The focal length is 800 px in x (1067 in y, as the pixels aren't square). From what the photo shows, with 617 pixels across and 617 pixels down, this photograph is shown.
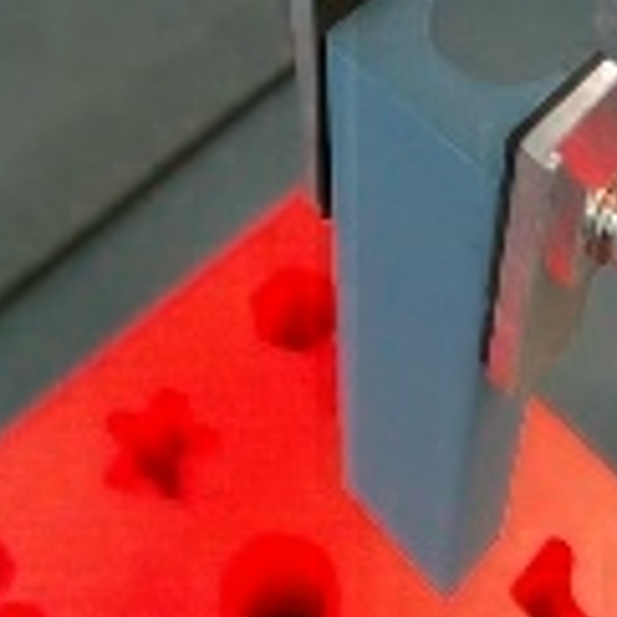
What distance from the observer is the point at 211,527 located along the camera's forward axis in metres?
0.279

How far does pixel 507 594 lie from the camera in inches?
10.23

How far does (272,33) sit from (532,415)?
0.256m

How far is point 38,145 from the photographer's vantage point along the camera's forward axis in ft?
1.337

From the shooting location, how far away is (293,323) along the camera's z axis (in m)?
0.355

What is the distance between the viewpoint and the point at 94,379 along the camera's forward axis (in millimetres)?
313

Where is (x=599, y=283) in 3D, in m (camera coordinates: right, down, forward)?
(0.147, -0.010, 0.395)

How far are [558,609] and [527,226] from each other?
192mm

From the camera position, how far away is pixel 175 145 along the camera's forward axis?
44.4cm

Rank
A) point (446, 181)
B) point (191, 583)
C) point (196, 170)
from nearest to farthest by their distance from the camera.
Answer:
point (446, 181) < point (191, 583) < point (196, 170)

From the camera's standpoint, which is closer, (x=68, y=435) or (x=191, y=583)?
(x=191, y=583)

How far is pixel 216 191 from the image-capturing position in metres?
0.434

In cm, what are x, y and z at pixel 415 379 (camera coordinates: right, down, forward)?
(2.0, 1.0, 15.0)

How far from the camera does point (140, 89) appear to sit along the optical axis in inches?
17.14

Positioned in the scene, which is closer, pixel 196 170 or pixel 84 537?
pixel 84 537

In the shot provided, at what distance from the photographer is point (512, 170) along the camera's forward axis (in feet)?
0.374

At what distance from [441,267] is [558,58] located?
1.311ft

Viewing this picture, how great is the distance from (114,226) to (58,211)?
0.090 feet

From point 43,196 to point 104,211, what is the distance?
30mm

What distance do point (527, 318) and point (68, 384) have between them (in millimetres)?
229

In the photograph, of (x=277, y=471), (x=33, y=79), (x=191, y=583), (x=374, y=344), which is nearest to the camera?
(x=374, y=344)

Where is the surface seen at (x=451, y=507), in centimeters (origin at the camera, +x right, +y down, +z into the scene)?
(2.9, 3.1, 16.0)

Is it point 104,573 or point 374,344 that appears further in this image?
point 104,573
